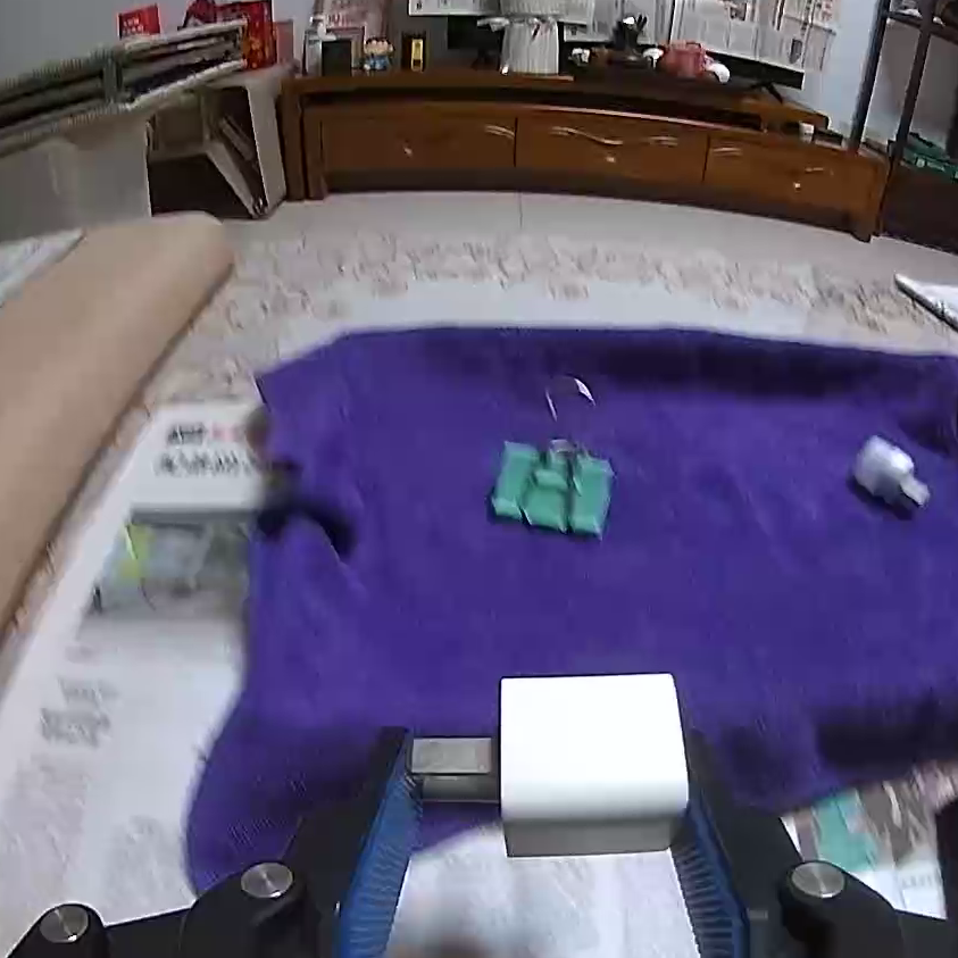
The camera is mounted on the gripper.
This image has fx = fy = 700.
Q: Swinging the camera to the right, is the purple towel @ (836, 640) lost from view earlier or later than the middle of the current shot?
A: later
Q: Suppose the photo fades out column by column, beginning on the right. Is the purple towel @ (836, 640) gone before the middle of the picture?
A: yes
